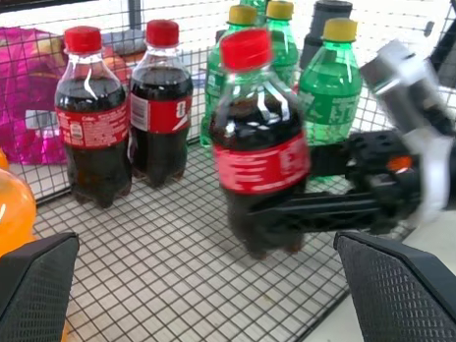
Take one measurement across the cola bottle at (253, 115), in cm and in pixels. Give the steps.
Real size: about 14.5 cm
Edge pixels: (237, 33), (279, 247)
Size in pixels = sqrt((279 - 237)^2 + (247 - 33)^2) = 218 px
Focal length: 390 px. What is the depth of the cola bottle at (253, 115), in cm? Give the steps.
Depth = focal length * real size / size in pixels = 390 * 14.5 / 218 = 25.9 cm
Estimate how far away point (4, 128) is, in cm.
42.7
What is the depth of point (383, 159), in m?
0.26
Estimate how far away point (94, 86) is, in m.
0.31
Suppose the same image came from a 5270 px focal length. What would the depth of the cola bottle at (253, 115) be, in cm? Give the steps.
Depth = focal length * real size / size in pixels = 5270 * 14.5 / 218 = 350.5 cm
